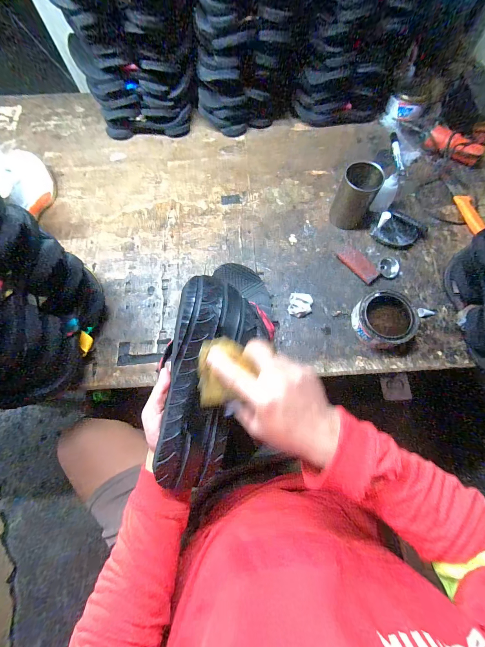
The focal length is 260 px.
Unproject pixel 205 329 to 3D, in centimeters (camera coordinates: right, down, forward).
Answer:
(-4.9, 0.8, 34.2)

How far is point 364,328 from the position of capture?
1.567 feet

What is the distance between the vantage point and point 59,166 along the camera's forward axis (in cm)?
67.4

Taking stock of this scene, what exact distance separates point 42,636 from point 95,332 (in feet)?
1.47

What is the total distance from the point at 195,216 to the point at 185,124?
0.29m

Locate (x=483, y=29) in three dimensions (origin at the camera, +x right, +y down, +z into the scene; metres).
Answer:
(0.632, -0.768, 0.678)

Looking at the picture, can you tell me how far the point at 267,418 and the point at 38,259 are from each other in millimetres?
411

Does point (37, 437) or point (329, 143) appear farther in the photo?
point (329, 143)

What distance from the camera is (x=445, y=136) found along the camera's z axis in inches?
24.89

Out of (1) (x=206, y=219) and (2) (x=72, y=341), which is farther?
(1) (x=206, y=219)

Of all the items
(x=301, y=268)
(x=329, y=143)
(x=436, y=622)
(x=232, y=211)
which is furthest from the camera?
(x=329, y=143)

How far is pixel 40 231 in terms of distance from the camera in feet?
1.30

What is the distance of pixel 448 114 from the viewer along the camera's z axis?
0.68 metres

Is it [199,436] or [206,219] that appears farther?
[206,219]

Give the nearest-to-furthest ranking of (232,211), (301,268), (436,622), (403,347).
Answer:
(436,622) → (403,347) → (301,268) → (232,211)

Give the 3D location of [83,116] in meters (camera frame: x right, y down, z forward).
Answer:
(-0.466, -0.605, 0.764)

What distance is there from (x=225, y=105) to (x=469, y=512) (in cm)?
90.0

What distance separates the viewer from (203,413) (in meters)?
0.34

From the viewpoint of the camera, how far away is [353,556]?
0.998 feet

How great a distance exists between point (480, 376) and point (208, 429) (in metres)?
0.52

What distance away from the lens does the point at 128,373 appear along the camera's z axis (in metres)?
0.50

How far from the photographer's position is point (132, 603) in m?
0.29

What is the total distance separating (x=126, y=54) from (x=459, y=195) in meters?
0.83
